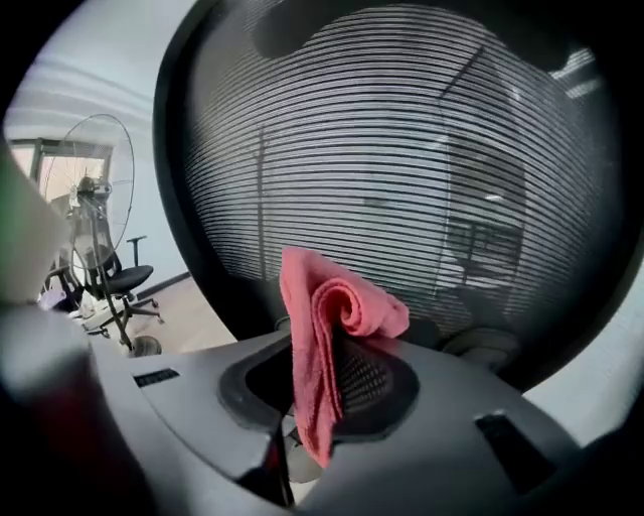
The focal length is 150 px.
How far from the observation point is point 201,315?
1091 mm

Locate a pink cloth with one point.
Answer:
(327,313)

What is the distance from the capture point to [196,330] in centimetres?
91.9

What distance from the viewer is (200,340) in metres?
0.839

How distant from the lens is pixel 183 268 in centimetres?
171.8

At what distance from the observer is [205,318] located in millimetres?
1063

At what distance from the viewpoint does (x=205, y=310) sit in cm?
116.8
